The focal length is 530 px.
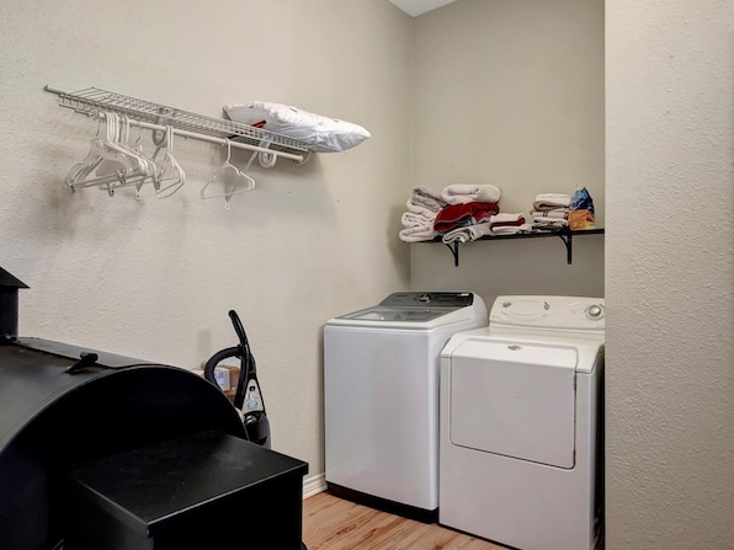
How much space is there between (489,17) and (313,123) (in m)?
1.58

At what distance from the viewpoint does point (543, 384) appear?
2.22 metres

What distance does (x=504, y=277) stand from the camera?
125 inches

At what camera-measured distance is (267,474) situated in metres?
1.00

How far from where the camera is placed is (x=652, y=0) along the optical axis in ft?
6.75

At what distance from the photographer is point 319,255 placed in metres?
2.92

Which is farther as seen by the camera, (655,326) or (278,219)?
(278,219)

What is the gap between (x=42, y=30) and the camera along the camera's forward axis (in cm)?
185

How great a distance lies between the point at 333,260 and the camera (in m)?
3.00

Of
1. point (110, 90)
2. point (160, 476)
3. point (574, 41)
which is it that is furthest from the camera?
point (574, 41)

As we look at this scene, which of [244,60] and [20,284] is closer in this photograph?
[20,284]

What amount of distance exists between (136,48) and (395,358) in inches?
69.2

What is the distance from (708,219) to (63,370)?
209 cm

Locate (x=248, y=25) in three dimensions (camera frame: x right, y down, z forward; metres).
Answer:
(-0.57, -1.20, 2.54)

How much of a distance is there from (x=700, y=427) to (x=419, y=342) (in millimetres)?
1146

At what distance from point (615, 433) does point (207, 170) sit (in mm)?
2048

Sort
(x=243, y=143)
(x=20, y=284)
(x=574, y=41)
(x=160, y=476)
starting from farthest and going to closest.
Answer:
(x=574, y=41) > (x=243, y=143) > (x=20, y=284) > (x=160, y=476)

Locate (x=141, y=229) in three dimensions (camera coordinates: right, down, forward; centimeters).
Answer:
(-91, -18, 214)

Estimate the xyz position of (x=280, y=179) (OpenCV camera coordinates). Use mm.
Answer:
(-442, -488, 2712)

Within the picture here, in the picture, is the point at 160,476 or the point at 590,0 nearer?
the point at 160,476

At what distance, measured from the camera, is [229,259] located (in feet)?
8.12

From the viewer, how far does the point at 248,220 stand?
101 inches

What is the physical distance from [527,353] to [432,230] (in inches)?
39.3
